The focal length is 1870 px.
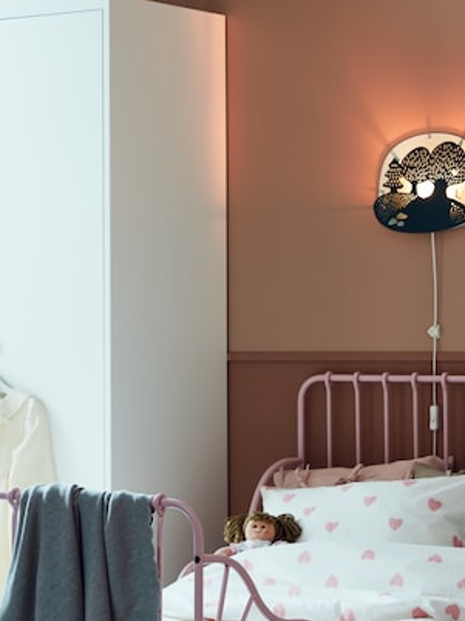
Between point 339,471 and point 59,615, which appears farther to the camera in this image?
point 339,471

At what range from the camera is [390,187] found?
5.39m

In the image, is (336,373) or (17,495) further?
(336,373)

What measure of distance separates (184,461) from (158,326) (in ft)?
1.36

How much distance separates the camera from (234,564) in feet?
12.4

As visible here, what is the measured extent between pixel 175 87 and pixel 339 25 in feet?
1.71

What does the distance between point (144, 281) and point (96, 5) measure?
0.78 metres

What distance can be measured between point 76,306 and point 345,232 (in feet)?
2.74

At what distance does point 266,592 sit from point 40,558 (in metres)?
1.06

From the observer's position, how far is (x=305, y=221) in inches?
219

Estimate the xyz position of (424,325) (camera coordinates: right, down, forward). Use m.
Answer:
(0.55, 0.04, 5.35)

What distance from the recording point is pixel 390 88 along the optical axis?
17.8 ft

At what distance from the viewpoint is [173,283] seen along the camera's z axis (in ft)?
17.8

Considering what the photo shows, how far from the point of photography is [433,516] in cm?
485

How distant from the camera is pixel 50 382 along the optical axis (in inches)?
208

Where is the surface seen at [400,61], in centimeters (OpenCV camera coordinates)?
(49, -72, 541)

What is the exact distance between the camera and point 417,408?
535 cm

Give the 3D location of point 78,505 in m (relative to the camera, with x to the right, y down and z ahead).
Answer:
(-0.31, 0.39, 3.77)

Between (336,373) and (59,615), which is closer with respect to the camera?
(59,615)

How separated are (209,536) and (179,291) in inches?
29.5

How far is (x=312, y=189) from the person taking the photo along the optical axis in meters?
5.55
